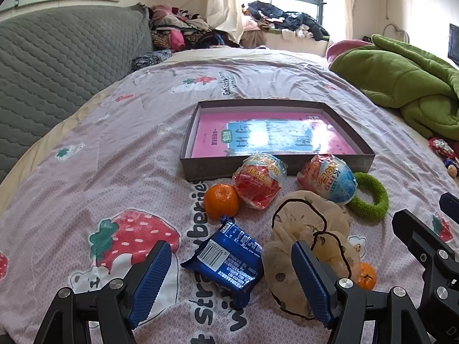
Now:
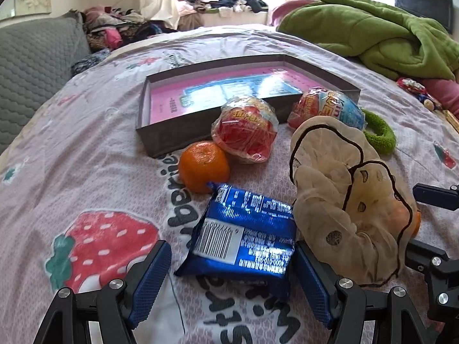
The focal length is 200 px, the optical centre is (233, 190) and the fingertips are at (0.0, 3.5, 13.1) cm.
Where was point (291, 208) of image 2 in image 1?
[262, 251]
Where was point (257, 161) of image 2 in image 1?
[257, 208]
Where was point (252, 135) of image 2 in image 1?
[258, 189]
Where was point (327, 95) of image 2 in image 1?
[328, 164]
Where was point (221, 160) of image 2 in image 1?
[233, 201]
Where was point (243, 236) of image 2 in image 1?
[227, 258]
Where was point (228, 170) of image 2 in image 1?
[237, 208]
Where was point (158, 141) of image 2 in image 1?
[195, 170]
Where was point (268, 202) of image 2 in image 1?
[252, 242]
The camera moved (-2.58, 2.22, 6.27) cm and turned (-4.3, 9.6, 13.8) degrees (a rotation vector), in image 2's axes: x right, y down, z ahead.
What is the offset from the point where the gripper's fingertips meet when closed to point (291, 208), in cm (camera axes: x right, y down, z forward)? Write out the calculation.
Same point in image 1: (262, 251)
Lens distortion: small
With the camera's turn undone = (262, 251) rotated by (4.3, -9.6, -13.8) degrees = (240, 230)
Parallax in x = 240 - 291 = -51 px
Pixels from centre = 240 - 233 = 7 px
Depth = (focal length · move right - pixels from centre · move ahead) / parallax = (200 · (-2.58) - 7 · 6.27) / (-51) = (-516 - 43.89) / (-51) = -559.89 / (-51) = 11.0 cm
Right of the camera = (x - centre x) · depth / focal length = (291 - 233) · 11.0 / 200 = 3.2 cm
Down from the camera = (y - centre y) · depth / focal length = (208 - 190) · 11.0 / 200 = 1.0 cm
From the fingertips = (right, down, depth) - fingertips = (3.2, 1.0, 11.0) - (0.0, 3.5, 13.1) = (3.2, -2.5, -2.1) cm
Between the fingers? no
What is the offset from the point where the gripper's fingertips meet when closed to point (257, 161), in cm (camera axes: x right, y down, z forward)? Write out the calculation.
Same point in image 1: (257, 208)
Lens distortion: small
With the camera's turn undone = (257, 208) rotated by (4.3, -9.6, -13.8) degrees = (225, 191)
Parallax in x = 225 - 257 = -32 px
Pixels from centre = 225 - 233 = -8 px
Depth = (focal length · move right - pixels from centre · move ahead) / parallax = (200 · (-2.58) - (-8) · 6.27) / (-32) = (-516 - (-50.16)) / (-32) = -465.84 / (-32) = 14.6 cm
Right of the camera = (x - centre x) · depth / focal length = (257 - 233) · 14.6 / 200 = 1.8 cm
Down from the camera = (y - centre y) · depth / focal length = (161 - 190) · 14.6 / 200 = -2.1 cm
From the fingertips = (right, down, depth) - fingertips = (1.8, -2.1, 14.6) - (0.0, 3.5, 13.1) = (1.8, -5.6, 1.5) cm
Between the fingers? no
